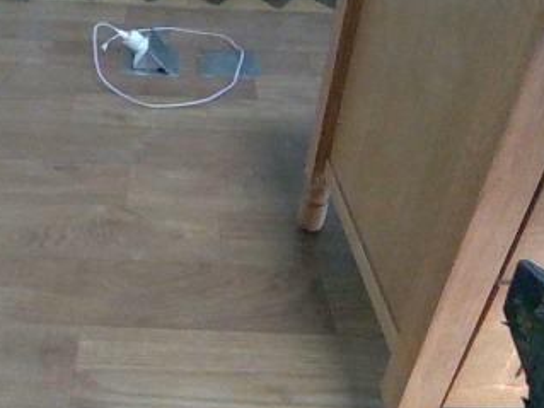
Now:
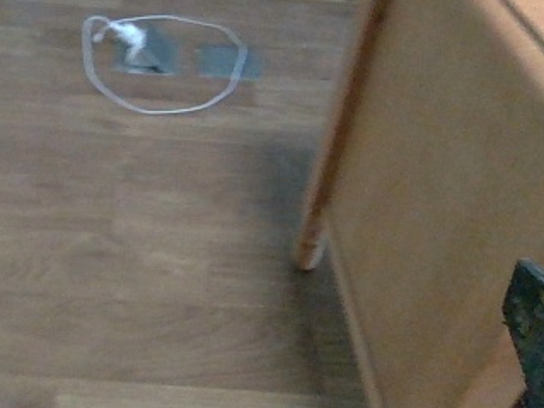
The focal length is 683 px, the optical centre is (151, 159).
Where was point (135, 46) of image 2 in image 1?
[141, 51]
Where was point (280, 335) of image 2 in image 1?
[291, 286]
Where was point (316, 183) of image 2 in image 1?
[317, 139]
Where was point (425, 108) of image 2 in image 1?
[409, 21]
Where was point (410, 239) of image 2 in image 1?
[404, 145]
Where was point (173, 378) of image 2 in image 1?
[190, 324]
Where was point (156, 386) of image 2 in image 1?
[174, 331]
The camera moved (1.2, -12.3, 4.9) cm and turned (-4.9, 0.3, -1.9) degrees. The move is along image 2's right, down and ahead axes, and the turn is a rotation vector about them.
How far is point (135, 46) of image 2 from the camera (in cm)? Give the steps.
Same point in image 1: (141, 51)
Lens distortion: small
Corrected for the turn = (141, 51) rotated by (4.9, -0.3, 1.9) degrees = (142, -10)
Parallax in y = -10 - 46 = -56 px
Pixels from centre = -10 - 159 = -169 px
Depth = (focal length · move down - pixels from centre · move ahead) / parallax = (683 · (-12.3) - (-169) · 4.9) / (-56) = (-8400.9 - (-828.1)) / (-56) = -7572.8 / (-56) = 135.2 cm
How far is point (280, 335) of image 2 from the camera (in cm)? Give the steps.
Same point in image 1: (291, 286)
Lens distortion: small
Corrected for the turn = (291, 286) rotated by (4.9, -0.3, 1.9) degrees = (282, 231)
Parallax in y = 231 - 335 = -104 px
Pixels from centre = 231 - 159 = 72 px
Depth = (focal length · move down - pixels from centre · move ahead) / parallax = (683 · (-12.3) - 72 · 4.9) / (-104) = (-8400.9 - 352.8) / (-104) = -8753.7 / (-104) = 84.2 cm
